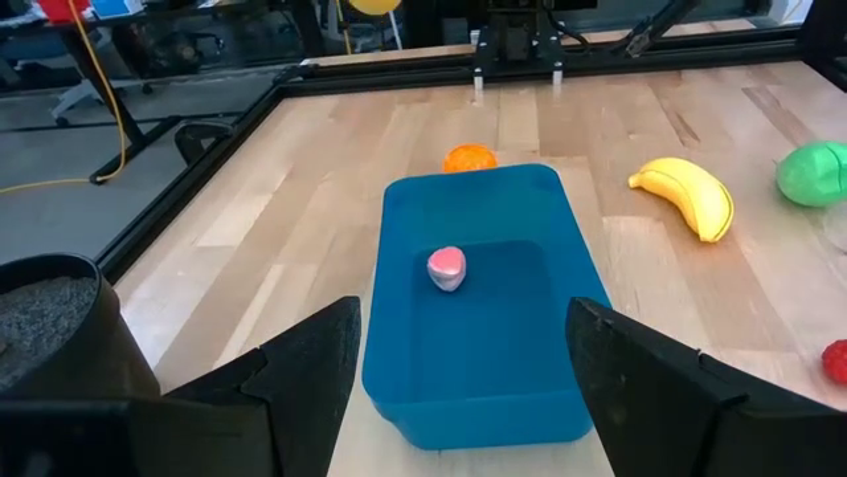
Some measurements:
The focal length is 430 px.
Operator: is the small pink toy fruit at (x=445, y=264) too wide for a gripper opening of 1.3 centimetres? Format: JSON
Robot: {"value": true}
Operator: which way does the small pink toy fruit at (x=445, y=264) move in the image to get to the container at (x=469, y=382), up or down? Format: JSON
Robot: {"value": "down"}
